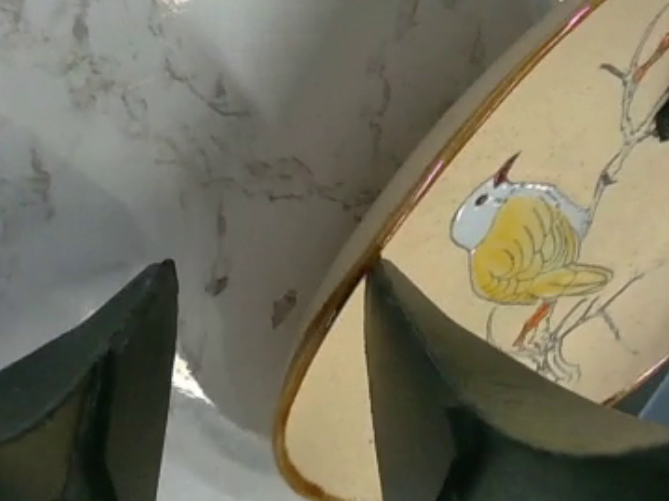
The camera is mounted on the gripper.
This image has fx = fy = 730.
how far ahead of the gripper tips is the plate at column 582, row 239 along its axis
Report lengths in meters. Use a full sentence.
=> Ignoring sideways offset, the plate at column 582, row 239 is ahead of the fingertips along the approach axis by 0.044 m.
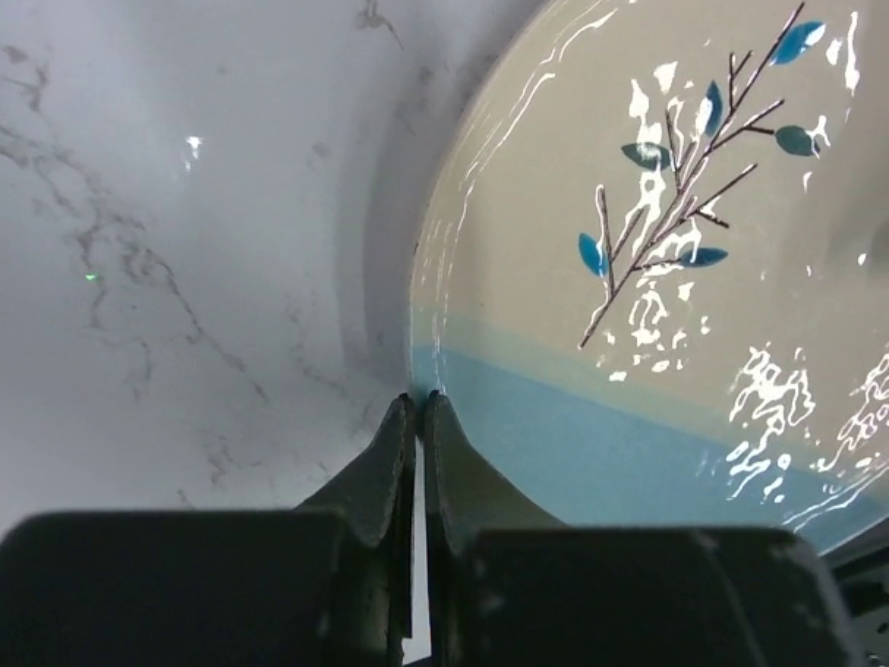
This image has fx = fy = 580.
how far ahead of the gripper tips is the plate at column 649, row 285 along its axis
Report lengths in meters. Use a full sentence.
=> Ignoring sideways offset, the plate at column 649, row 285 is ahead of the fingertips along the approach axis by 0.031 m.
